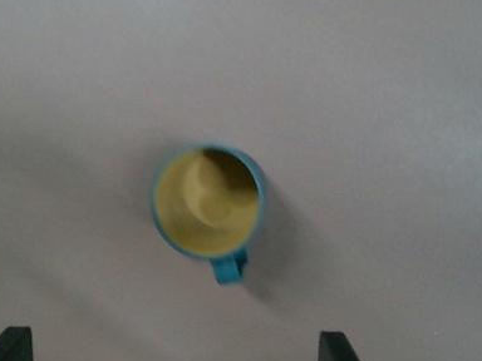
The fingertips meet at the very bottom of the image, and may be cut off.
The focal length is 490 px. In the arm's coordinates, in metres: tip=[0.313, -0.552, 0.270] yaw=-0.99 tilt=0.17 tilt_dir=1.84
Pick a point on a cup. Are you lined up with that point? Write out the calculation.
Cup: pixel (207, 193)
Going straight down, the gripper lands at: (236, 249)
Error right in the image: about -0.035 m
Error up in the image: about 0.035 m
Image right, in the arm's axes = (cos(yaw), sin(yaw)) = (cos(-0.99), sin(-0.99)) = (0.549, -0.836)
Image up, in the arm's axes = (-sin(yaw), cos(yaw)) = (0.836, 0.549)
Move = error right * image right + error up * image up = -0.035 * (0.549, -0.836) + 0.035 * (0.836, 0.549) = (0.010, 0.048) m
Goal = tip + move = (0.313, -0.552) + (0.010, 0.048) = (0.323, -0.504) m
Distance to move = sqrt(0.010^2 + 0.048^2) = 0.049 m
Lined up (within 0.02 m)? 0.049 >= 0.02, so no
